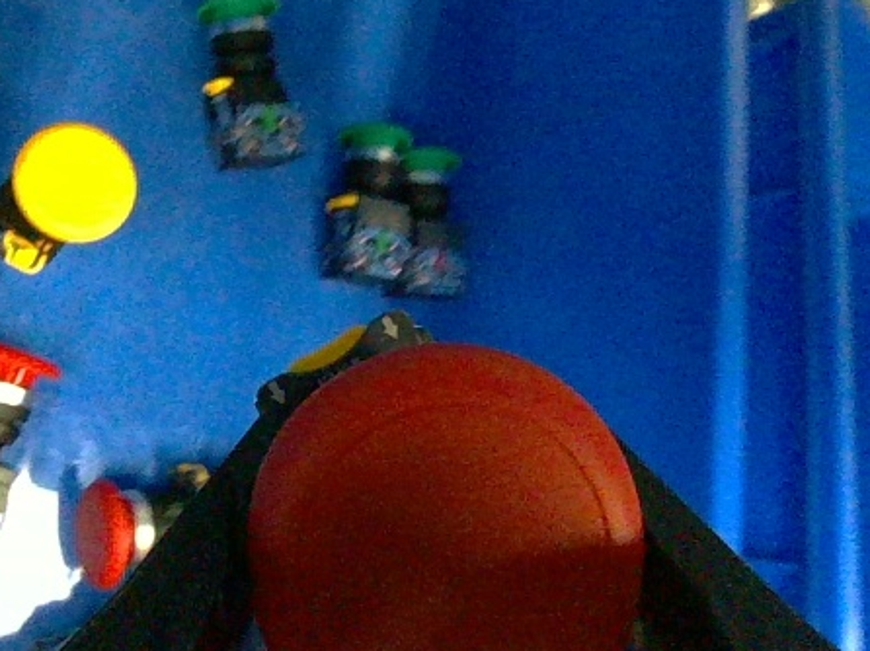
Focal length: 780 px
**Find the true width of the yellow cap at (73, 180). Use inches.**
around 1.4 inches

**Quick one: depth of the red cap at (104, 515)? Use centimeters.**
around 26.5 centimeters

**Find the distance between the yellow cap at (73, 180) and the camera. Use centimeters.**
around 22.8 centimeters

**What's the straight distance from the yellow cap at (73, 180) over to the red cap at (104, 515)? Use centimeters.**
around 11.6 centimeters

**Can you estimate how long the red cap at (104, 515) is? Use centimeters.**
around 3.6 centimeters

